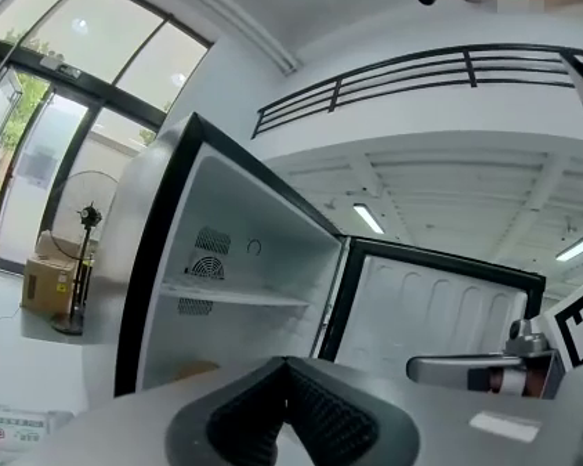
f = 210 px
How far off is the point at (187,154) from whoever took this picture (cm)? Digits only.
17.4

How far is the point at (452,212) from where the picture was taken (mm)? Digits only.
2663

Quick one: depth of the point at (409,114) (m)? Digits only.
1.584

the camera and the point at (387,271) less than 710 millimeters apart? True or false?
True

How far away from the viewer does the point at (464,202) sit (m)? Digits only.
2.313

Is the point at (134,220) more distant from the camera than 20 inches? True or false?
False

